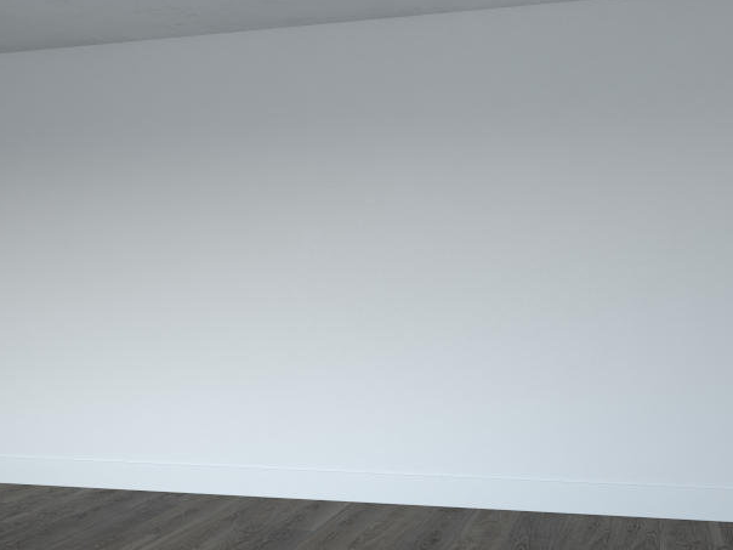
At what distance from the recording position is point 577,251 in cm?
688

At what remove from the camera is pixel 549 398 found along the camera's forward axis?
693 centimetres

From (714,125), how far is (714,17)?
664 millimetres

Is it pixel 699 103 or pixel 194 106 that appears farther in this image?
pixel 194 106

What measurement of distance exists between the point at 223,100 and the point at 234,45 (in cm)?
39

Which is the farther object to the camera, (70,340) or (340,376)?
(70,340)

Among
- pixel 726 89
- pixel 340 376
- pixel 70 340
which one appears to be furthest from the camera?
pixel 70 340

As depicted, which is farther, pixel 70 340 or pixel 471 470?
pixel 70 340

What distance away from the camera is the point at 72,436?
7.78m

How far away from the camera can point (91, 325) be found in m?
7.75

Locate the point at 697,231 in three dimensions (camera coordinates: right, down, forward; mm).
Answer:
(2010, -271, 6700)

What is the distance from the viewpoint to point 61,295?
25.6 ft

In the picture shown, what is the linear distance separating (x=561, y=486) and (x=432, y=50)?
2.91m

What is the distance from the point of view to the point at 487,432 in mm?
7024

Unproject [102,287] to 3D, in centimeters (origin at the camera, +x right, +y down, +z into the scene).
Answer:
(-192, 9, 772)

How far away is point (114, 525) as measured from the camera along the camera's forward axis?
21.5 feet

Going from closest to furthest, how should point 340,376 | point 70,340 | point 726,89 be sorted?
point 726,89 → point 340,376 → point 70,340

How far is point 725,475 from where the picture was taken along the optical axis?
667 cm

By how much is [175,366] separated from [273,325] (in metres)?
0.79

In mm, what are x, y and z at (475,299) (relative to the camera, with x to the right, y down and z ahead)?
(699, 154, 7042)

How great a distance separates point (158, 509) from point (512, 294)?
2.68m

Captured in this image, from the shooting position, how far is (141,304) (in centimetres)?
764

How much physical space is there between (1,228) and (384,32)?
10.6 feet
